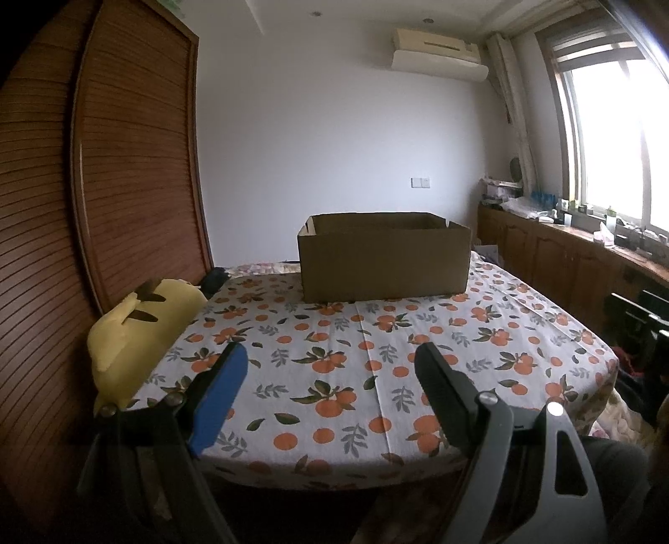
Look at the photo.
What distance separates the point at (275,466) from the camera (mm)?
It's 169mm away.
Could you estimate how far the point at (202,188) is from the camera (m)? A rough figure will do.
Roughly 2.01m from the viewpoint.
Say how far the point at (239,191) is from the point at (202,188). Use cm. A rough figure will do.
It's about 37cm.
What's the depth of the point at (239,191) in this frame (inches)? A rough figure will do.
About 80in from the camera.
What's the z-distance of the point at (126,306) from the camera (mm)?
Estimated at 484mm.
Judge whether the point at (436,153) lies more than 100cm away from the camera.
Yep
